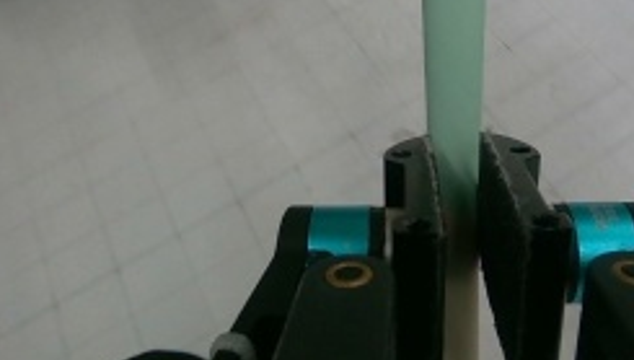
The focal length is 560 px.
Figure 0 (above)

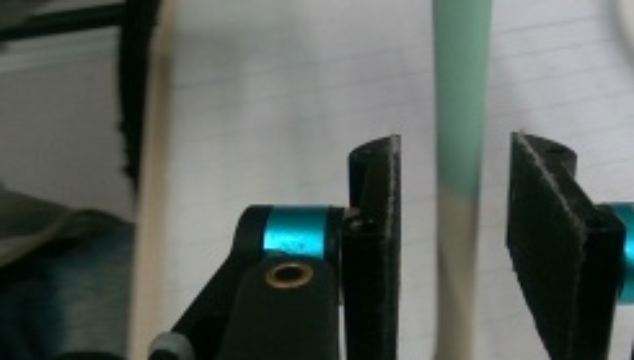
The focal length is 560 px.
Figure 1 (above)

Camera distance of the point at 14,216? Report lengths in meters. 0.351 metres
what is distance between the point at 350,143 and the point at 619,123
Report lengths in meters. 0.130 metres
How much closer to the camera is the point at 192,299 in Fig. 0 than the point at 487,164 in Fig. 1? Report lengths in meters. 0.052 metres
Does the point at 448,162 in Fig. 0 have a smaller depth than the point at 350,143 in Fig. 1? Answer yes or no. Yes
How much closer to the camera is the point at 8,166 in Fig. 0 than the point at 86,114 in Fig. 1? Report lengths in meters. 0.991 metres
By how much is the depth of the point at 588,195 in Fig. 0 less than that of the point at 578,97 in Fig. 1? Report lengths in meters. 0.089 metres
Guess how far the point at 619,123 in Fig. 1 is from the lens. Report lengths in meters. 0.251 metres
